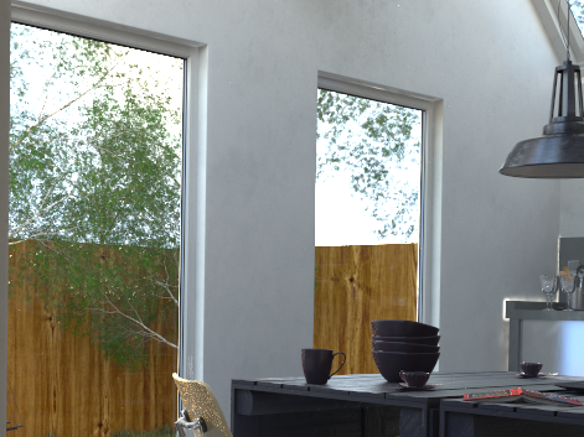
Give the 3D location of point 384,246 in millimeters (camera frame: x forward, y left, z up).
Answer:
(5577, -456, -148)

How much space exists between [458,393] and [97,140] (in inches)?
69.6

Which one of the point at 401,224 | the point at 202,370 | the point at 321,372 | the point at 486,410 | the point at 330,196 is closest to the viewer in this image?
the point at 486,410

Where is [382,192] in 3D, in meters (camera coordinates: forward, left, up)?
(5.58, -0.44, 0.12)

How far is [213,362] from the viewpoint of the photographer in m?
4.56

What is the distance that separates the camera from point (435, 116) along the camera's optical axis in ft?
19.3

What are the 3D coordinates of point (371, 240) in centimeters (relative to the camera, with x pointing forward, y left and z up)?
(550, -38, -11)

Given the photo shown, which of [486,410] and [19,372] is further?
[19,372]

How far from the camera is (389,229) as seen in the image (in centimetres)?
561

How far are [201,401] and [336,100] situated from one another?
2524 mm

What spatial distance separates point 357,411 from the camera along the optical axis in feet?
13.3

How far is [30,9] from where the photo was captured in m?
4.03

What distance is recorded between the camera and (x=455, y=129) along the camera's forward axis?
234 inches

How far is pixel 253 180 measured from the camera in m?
4.79

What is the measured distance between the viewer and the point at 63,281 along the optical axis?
4.11 m

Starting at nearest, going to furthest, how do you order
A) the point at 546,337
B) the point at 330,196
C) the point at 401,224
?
the point at 330,196 < the point at 401,224 < the point at 546,337

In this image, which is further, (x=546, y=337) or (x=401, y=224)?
(x=546, y=337)

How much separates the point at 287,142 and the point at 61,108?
3.87 ft

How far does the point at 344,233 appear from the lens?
5.35 m

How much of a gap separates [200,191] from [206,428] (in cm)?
163

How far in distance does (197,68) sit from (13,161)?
1020 millimetres

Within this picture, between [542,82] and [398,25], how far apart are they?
1339 millimetres

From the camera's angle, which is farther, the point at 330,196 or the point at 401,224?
the point at 401,224
